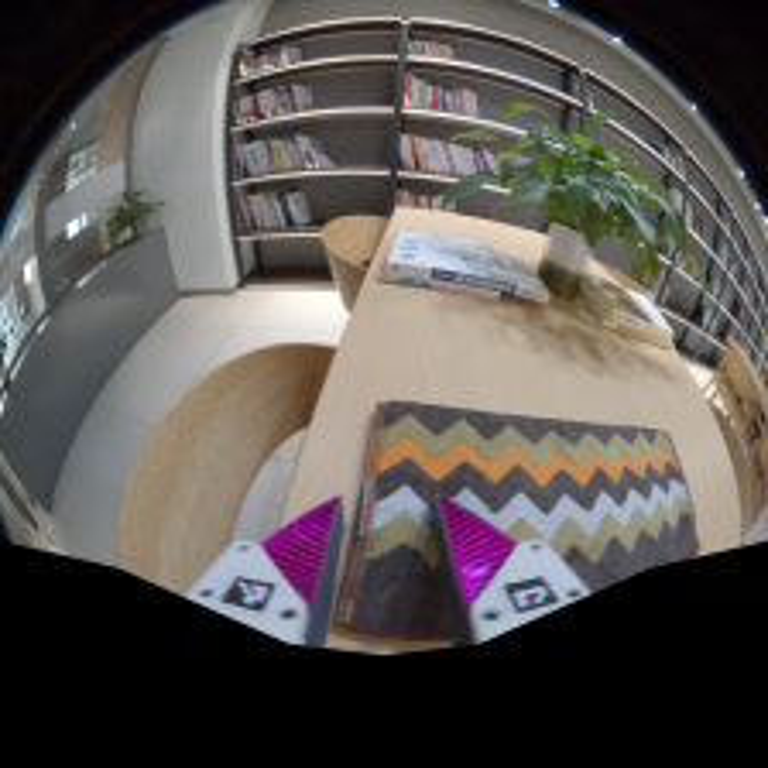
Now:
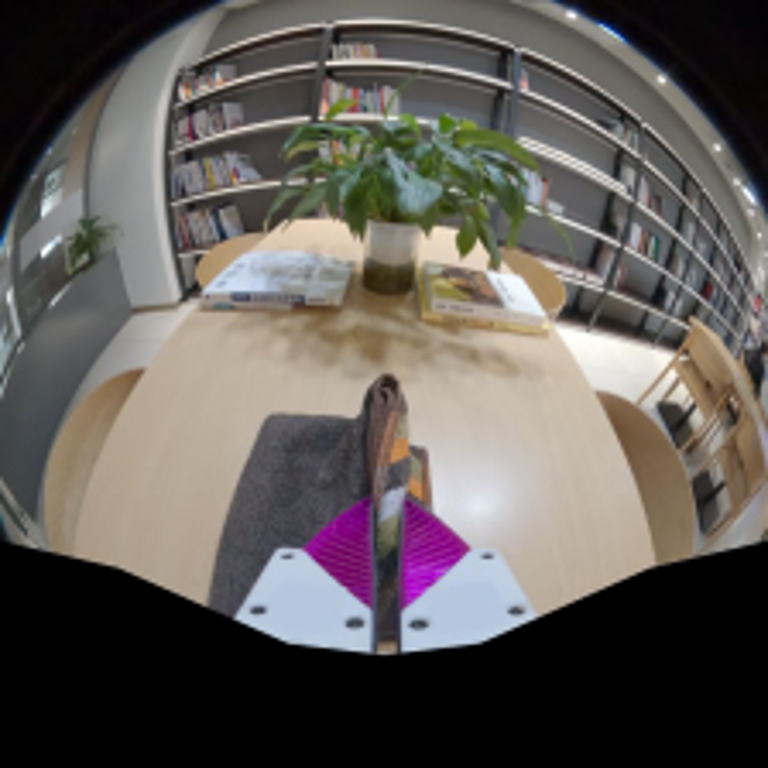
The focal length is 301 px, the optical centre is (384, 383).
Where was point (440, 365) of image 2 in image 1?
[635, 368]
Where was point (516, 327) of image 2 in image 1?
[656, 340]
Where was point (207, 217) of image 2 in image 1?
[272, 201]
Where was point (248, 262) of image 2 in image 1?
[420, 240]
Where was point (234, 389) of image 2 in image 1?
[501, 377]
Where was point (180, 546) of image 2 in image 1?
hidden
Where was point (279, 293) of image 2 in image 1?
[489, 278]
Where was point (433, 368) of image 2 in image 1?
[633, 370]
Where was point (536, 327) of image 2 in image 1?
[666, 342]
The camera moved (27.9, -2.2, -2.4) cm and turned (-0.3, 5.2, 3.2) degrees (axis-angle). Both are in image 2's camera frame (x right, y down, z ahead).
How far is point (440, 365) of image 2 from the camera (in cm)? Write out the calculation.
In image 1: (635, 368)
Lens distortion: too large to triangulate
Estimated depth ≈ 39.8 cm
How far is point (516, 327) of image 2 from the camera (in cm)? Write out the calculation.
In image 1: (656, 340)
Lens distortion: too large to triangulate
Estimated depth ≈ 46.6 cm
